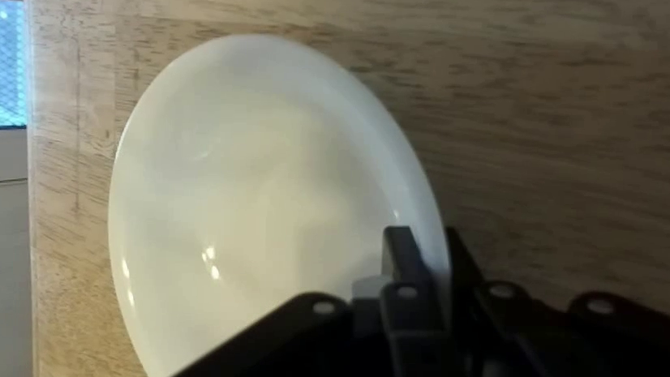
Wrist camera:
Checking: how far is the spot at pixel (125, 218) from my camera right now? A rough figure will do. Spell it out.
twenty-two centimetres
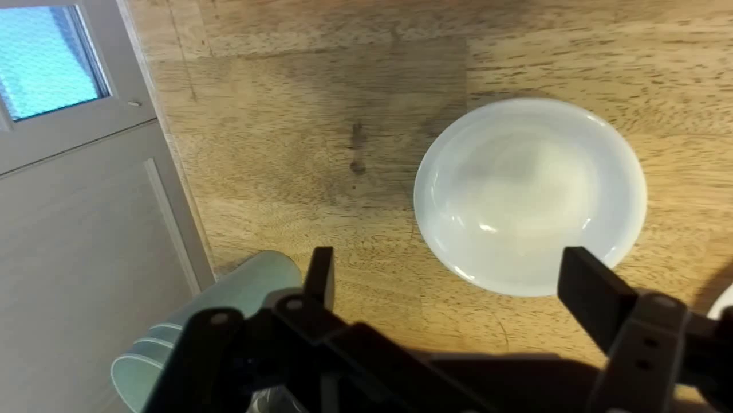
Checking: how far is the spot at pixel (504, 205) from my camera right now? A rough figure will do. Spell it out.
thirty centimetres
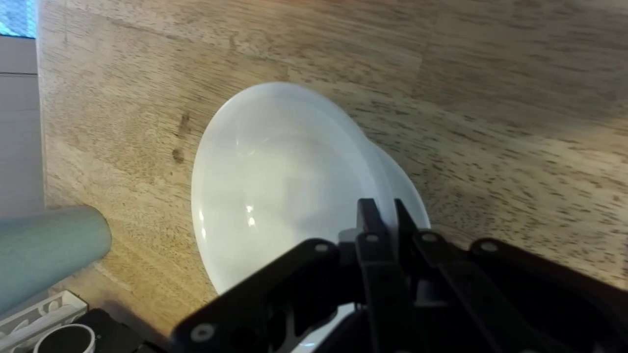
Checking: how far is the spot at pixel (33, 93) from my camera right now? A rough figure will do. Spell it out.
one hundred seventeen centimetres
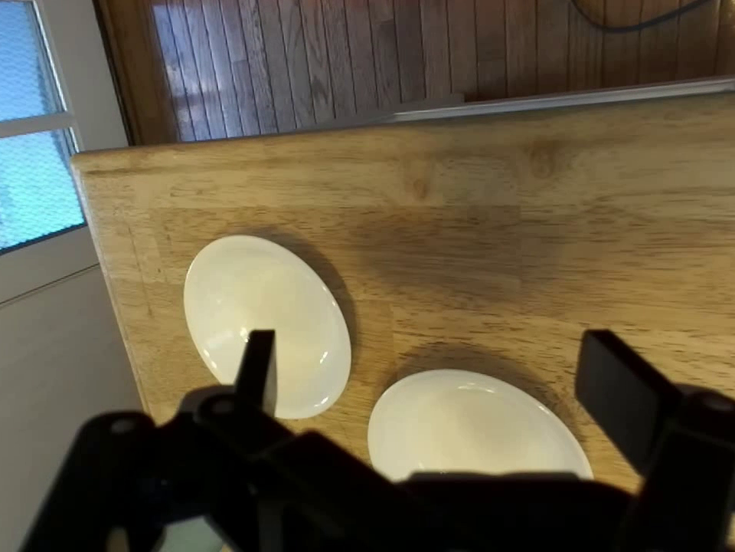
Checking: how far is the spot at pixel (137, 57) from my camera right now? A rough figure will do. Spell it out.
one hundred fifty-eight centimetres
